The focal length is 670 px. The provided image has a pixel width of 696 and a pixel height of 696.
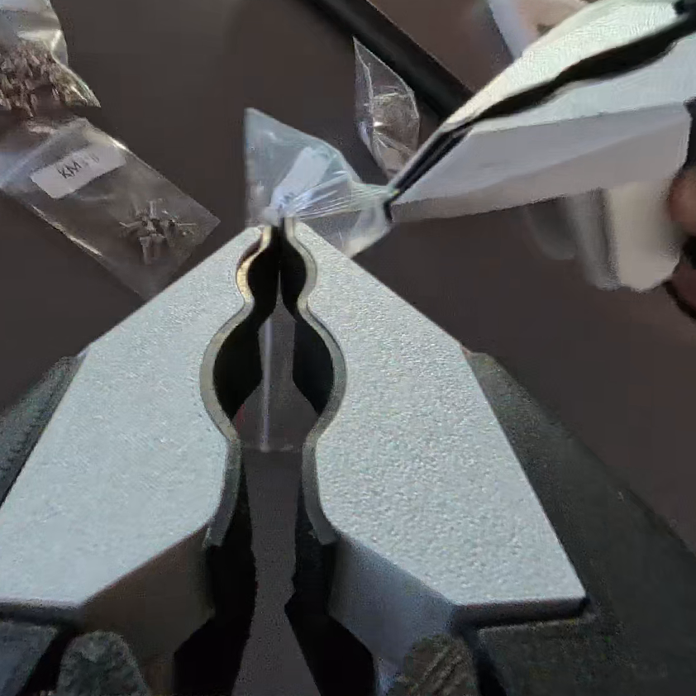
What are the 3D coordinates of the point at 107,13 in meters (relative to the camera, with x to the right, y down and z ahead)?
(-0.085, -0.119, 0.218)

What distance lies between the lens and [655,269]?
18.0 centimetres

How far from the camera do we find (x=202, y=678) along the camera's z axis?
5.94 inches

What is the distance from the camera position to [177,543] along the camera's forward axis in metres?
0.070

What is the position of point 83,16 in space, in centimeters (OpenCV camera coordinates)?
(-9.2, -11.5, 21.1)

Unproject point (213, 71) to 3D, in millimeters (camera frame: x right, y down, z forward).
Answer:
(-51, -104, 234)

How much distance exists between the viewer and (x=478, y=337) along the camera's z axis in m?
0.245

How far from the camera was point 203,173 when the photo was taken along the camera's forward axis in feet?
0.690

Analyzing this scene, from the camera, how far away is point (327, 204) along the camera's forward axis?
0.506ft

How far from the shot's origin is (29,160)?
0.177 meters

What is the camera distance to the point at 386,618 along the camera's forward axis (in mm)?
72

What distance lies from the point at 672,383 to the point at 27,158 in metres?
0.263

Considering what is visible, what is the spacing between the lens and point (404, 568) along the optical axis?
70mm
